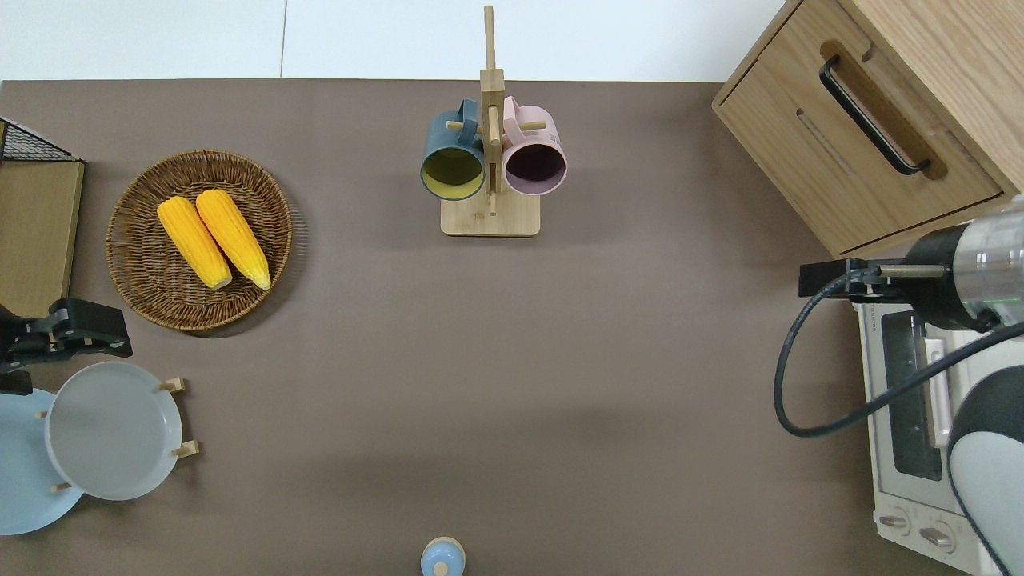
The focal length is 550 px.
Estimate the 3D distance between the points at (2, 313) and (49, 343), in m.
0.045
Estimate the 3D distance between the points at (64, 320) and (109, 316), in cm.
4.7
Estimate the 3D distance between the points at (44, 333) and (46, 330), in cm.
0.4
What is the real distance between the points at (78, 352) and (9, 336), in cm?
5.9
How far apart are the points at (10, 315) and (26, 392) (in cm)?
13.8
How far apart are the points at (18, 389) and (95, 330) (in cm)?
13.1
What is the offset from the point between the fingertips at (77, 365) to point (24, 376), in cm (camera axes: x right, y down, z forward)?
-4.2, 0.9, -0.9
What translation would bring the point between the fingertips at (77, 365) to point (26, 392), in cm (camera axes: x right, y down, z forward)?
-3.6, 2.3, -1.3
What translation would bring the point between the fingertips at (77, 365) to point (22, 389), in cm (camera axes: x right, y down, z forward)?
-3.6, 1.9, -1.7
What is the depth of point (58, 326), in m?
0.432
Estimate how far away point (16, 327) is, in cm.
41.1
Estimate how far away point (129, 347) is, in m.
0.511
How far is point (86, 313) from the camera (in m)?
0.444
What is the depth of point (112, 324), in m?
0.474
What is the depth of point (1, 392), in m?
0.482
